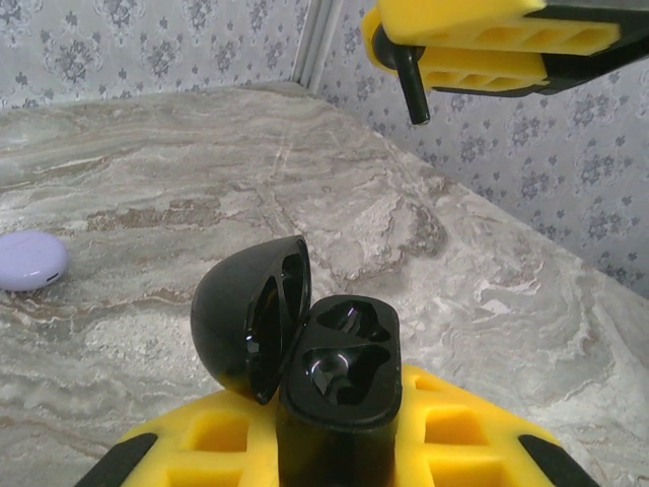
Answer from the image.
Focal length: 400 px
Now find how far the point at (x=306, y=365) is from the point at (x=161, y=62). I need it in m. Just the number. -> 0.605
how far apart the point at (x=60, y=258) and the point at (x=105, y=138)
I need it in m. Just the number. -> 0.202
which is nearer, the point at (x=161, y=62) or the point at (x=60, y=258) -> point at (x=60, y=258)
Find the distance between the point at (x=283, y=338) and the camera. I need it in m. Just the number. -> 0.077
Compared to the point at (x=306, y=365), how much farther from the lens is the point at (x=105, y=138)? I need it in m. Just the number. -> 0.359
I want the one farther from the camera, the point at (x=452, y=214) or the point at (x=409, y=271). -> point at (x=452, y=214)
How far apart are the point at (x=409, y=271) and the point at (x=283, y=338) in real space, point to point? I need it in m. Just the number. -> 0.354
